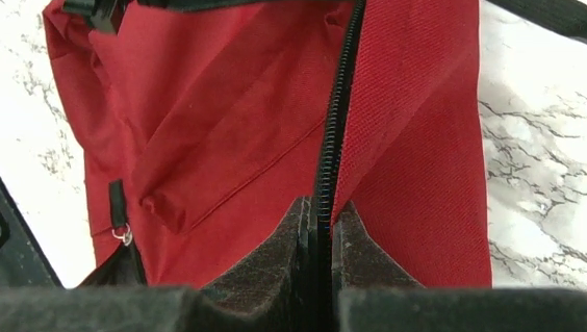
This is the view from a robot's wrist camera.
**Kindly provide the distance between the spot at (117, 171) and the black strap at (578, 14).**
36.7 centimetres.

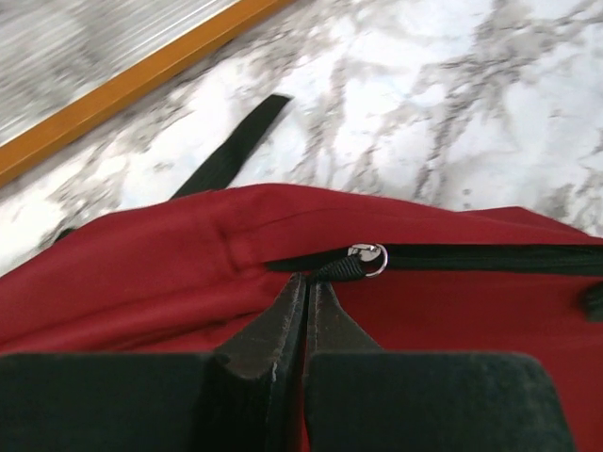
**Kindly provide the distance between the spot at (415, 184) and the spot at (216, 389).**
30.8 centimetres.

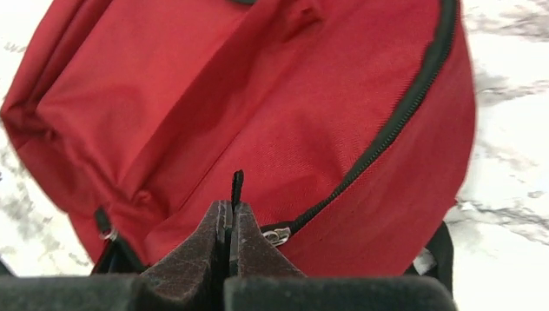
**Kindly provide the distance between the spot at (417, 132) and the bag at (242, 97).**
16.7 centimetres.

